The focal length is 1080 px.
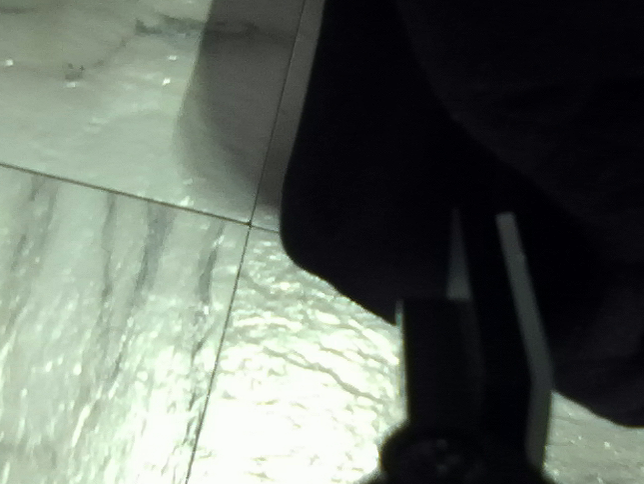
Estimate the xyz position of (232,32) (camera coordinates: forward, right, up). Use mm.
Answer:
(234, -19, 45)

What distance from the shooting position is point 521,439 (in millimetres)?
108

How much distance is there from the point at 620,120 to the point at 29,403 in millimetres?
131

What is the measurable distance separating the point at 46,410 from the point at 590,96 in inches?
5.04

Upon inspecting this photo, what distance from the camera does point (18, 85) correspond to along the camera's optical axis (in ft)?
0.714

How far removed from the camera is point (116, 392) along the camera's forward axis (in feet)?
0.762

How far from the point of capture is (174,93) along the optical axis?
0.230 m

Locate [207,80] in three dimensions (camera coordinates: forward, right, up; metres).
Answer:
(0.233, -0.025, 0.035)

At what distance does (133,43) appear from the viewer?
0.741ft

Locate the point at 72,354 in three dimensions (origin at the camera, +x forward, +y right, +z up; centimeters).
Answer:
(22.8, -5.2, -2.4)

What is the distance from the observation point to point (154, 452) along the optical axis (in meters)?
0.237

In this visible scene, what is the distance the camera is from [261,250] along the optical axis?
242 millimetres

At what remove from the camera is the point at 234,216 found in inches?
9.41

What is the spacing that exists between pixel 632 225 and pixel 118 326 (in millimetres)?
110

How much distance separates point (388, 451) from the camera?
104 mm

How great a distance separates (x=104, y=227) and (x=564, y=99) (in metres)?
0.102

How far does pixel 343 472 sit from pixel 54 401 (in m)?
0.071
